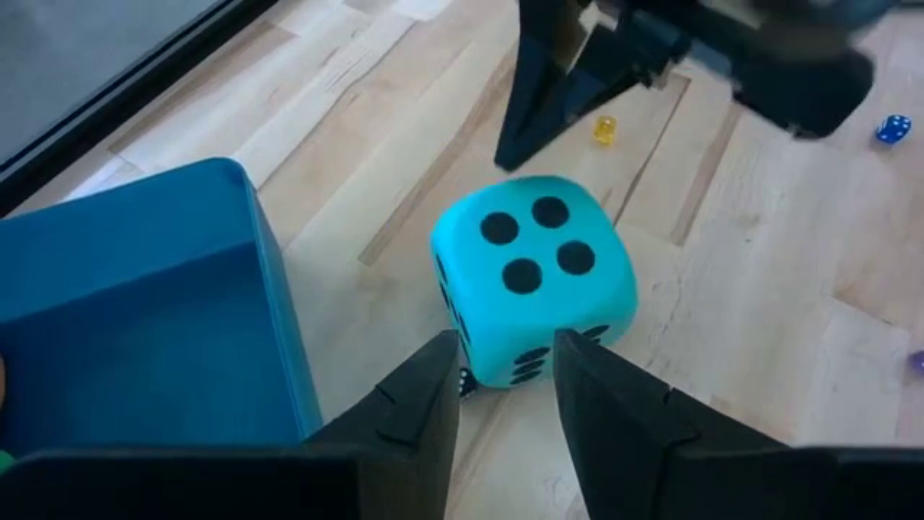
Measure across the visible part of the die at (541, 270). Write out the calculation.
True span ≈ 8.1 cm
Endpoints: (449, 308), (619, 239)
Span in pixels = sqrt((619 - 449)^2 + (308 - 239)^2) = 183 px
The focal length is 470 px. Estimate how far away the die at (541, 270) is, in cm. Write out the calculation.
Distance = focal length * true span / span in pixels = 470 * 8.1 / 183 = 20.8 cm
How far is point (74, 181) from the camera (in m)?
0.33
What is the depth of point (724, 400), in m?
0.25
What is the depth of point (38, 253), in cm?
25.0
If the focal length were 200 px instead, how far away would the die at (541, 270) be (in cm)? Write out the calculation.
Distance = focal length * true span / span in pixels = 200 * 8.1 / 183 = 8.9 cm
